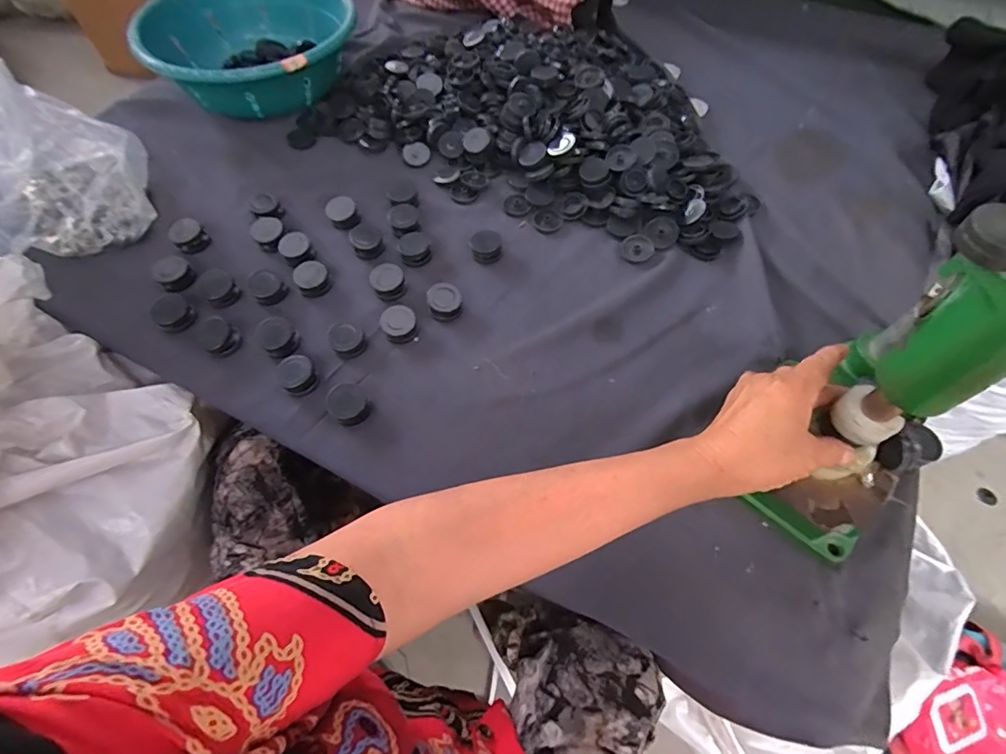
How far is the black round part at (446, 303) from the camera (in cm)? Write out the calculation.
Opposite edges: (444, 282), (444, 320)
True size ~ 3.7 cm
Apparent size = 320 - 282 = 38 px
Focal length ~ 500 px
Distance from the camera = focal length * true size / apparent size = 500 * 3.7 / 38 = 48.7 cm
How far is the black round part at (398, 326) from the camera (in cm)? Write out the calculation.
Opposite edges: (398, 304), (398, 343)
True size ~ 3.7 cm
Apparent size = 343 - 304 = 39 px
Distance from the camera = focal length * true size / apparent size = 500 * 3.7 / 39 = 47.4 cm
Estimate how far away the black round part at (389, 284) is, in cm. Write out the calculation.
Opposite edges: (387, 263), (387, 301)
True size ~ 3.8 cm
Apparent size = 301 - 263 = 38 px
Distance from the camera = focal length * true size / apparent size = 500 * 3.8 / 38 = 50.0 cm
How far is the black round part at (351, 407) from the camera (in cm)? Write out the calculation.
Opposite edges: (325, 404), (372, 404)
True size ~ 4.0 cm
Apparent size = 372 - 325 = 47 px
Distance from the camera = focal length * true size / apparent size = 500 * 4.0 / 47 = 42.6 cm
